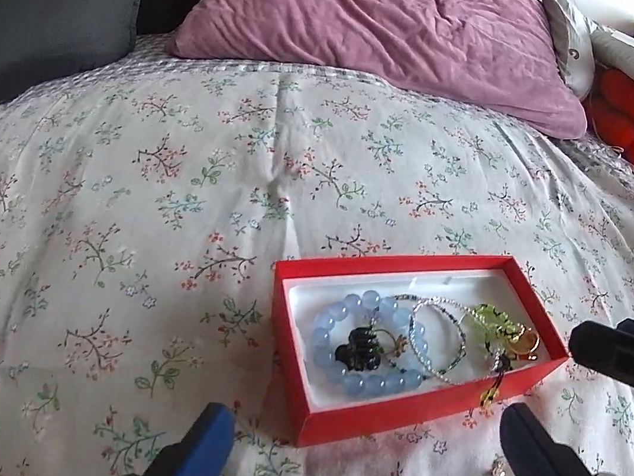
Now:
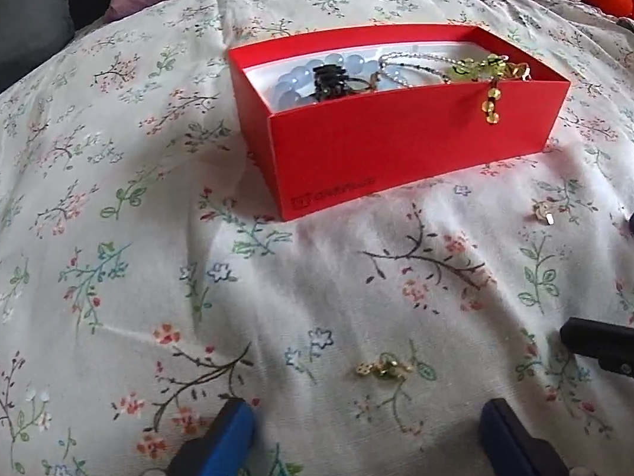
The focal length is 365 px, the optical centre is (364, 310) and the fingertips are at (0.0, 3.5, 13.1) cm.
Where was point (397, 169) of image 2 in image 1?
[395, 426]
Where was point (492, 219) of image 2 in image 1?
[456, 475]
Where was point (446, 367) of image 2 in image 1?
out of view
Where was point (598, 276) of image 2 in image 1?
out of view
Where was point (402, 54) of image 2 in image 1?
[433, 288]
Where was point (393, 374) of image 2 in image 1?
out of view
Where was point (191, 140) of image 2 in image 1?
[224, 325]
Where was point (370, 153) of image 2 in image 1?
[377, 416]
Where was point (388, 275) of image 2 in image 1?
out of view
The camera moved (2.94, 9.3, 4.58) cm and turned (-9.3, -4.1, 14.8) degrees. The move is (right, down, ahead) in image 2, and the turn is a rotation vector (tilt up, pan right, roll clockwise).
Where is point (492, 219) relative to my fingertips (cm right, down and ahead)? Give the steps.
Match in image 1: (456, 475)
Lens distortion: too large to triangulate
Estimated depth ≈ 16.4 cm
Right of the camera ≈ 6.2 cm
Down from the camera ≈ -4.4 cm
Offset = (right, down, depth) - fingertips = (6.2, -4.4, 16.4) - (0.0, 3.5, 13.1) = (6.2, -7.9, 3.3) cm
Between the fingers? no
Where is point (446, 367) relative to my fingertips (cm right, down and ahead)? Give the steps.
Match in image 1: out of view, so can't triangulate
Estimated depth ≈ 12.8 cm
Right of the camera ≈ 3.0 cm
Down from the camera ≈ 2.1 cm
Offset = (right, down, depth) - fingertips = (3.0, 2.1, 12.8) - (0.0, 3.5, 13.1) = (3.0, -1.4, -0.3) cm
Between the fingers? maybe
